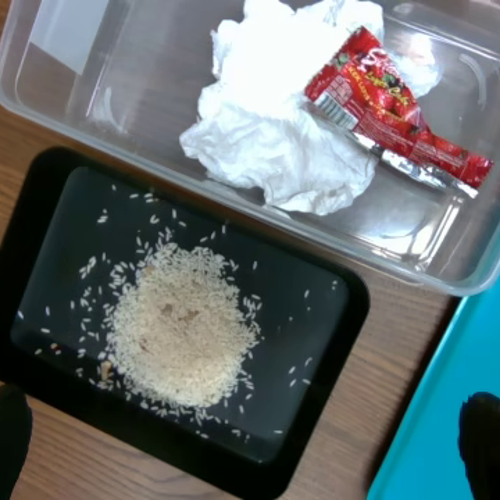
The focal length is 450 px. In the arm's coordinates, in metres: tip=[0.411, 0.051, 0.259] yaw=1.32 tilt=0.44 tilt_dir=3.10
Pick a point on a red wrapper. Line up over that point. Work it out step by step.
Red wrapper: at (359, 90)
Where the gripper would land: (278, 287)
Offset right in the image: about 0.056 m
Offset up in the image: about 0.140 m
Image right, in the arm's axes = (cos(yaw), sin(yaw)) = (cos(1.32), sin(1.32)) = (0.248, 0.969)
Image up, in the arm's axes = (-sin(yaw), cos(yaw)) = (-0.969, 0.248)
Move = offset right * image right + offset up * image up = 0.056 * (0.248, 0.969) + 0.140 * (-0.969, 0.248) = (-0.122, 0.089) m
New position = tip + move = (0.411, 0.051) + (-0.122, 0.089) = (0.289, 0.140) m
Length of the move = sqrt((-0.122)^2 + 0.089^2) = 0.151 m
Lined up before the move (within 0.02 m)? 0.151 >= 0.02, so no
